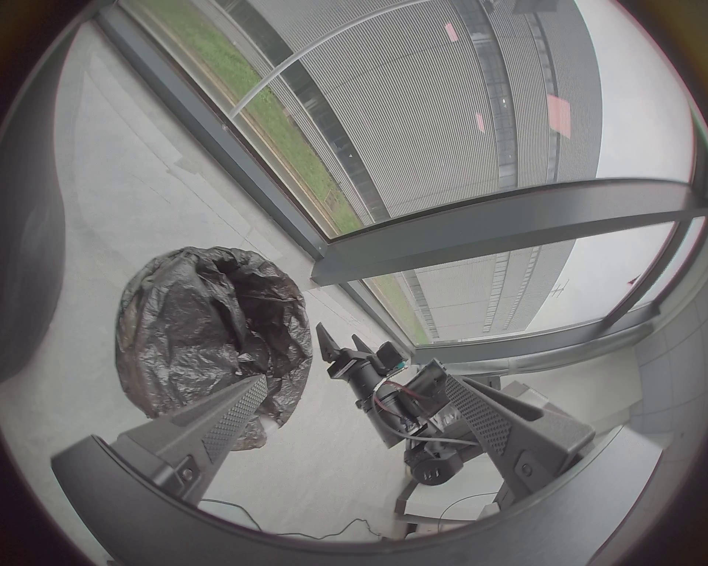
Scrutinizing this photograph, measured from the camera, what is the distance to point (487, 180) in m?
0.437

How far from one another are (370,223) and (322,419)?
0.712 meters

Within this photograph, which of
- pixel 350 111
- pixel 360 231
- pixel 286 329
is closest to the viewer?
pixel 286 329

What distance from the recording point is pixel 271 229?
0.537 meters

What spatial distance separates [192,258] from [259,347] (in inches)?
7.70

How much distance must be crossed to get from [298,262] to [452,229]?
1.591ft

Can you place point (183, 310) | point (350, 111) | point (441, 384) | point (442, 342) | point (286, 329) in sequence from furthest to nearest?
point (442, 342) > point (350, 111) > point (286, 329) > point (441, 384) > point (183, 310)

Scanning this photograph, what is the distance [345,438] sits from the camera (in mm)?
669

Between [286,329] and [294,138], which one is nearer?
[286,329]

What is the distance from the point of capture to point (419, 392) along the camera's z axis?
0.217 meters

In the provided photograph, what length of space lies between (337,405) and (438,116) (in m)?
0.970

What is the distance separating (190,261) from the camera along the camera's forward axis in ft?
0.496

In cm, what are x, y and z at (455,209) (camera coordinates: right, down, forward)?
(30.5, -22.2, 51.1)

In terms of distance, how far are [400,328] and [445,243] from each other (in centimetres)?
100.8

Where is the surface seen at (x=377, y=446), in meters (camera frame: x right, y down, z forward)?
(0.135, 0.939, 0.897)

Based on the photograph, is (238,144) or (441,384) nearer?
(441,384)

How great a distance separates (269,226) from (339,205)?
0.229 meters

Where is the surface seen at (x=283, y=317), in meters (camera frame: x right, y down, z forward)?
(-0.106, 0.050, 0.278)

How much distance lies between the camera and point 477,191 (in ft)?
1.545

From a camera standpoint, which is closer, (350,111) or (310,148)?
(350,111)

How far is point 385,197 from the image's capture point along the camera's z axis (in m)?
0.550

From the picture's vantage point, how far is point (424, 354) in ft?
5.632

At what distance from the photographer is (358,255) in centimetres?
60.4
